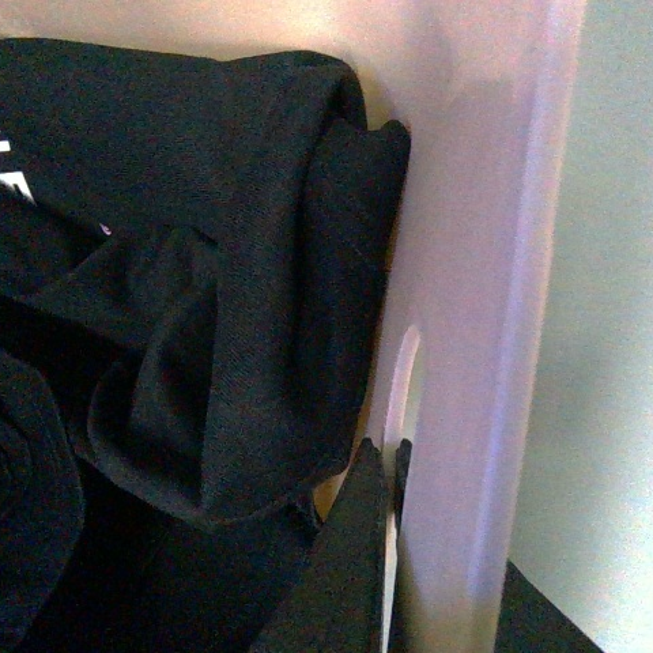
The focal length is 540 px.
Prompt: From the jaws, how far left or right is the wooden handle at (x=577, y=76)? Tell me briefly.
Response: I don't see a wooden handle.

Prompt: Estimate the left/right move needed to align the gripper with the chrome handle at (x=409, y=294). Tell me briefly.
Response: The camera can't see the chrome handle from here.

